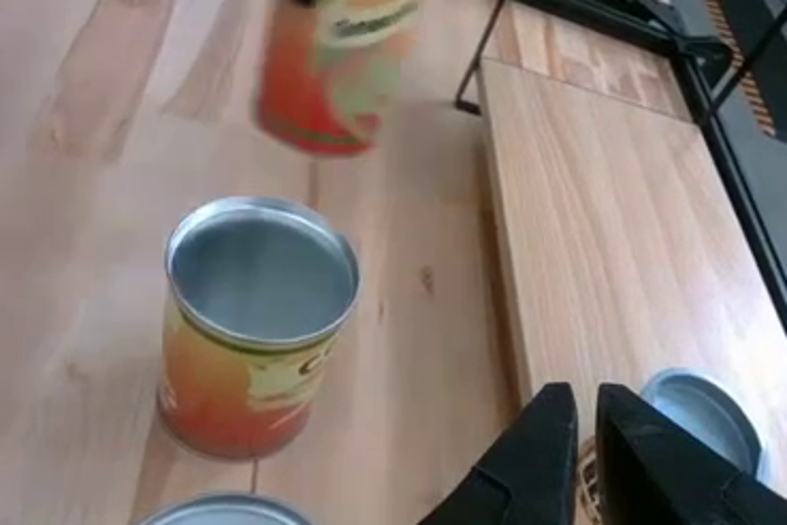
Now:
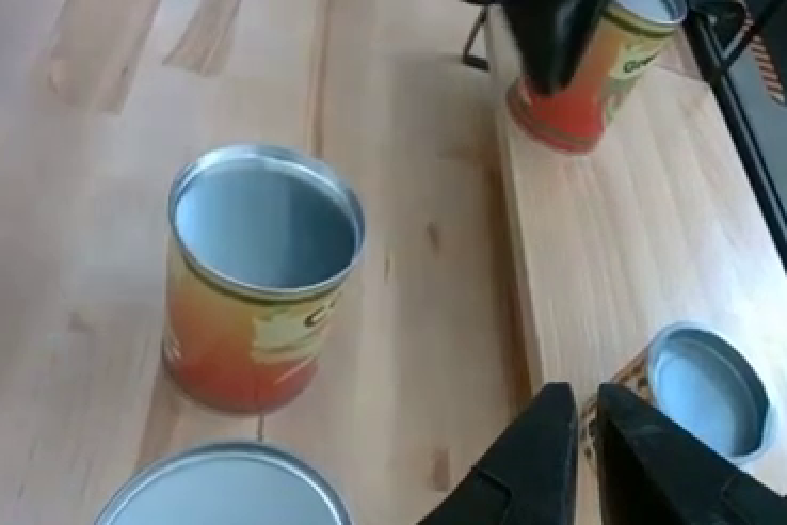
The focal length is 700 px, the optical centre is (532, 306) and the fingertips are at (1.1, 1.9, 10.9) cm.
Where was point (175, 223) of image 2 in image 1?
[172, 274]
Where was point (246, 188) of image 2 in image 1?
[242, 239]
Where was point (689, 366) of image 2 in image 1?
[682, 410]
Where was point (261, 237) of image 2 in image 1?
[256, 287]
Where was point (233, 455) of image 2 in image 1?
[229, 507]
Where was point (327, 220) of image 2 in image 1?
[321, 269]
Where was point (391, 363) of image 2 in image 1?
[385, 409]
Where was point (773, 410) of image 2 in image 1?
[765, 453]
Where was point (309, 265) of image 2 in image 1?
[303, 314]
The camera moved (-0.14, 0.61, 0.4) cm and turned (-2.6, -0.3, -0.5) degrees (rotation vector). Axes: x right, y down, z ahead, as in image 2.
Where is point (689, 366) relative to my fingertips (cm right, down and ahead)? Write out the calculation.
Match in image 1: (682, 410)
Lens distortion: small, but the shift is too small to rely on once the turn is undone
Depth by eye ≈ 29.8 cm
Right of the camera = (x - centre x) · depth / focal length = (689 - 532) · 29.8 / 700 = 6.7 cm
Down from the camera = (y - centre y) · depth / focal length = (366 - 306) · 29.8 / 700 = 2.6 cm
From the fingertips = (right, down, depth) - fingertips = (6.7, 2.6, 29.8) - (1.1, 1.9, 10.9) = (5.6, 0.7, 18.9) cm
If I closed now, would that point be between the fingertips? no
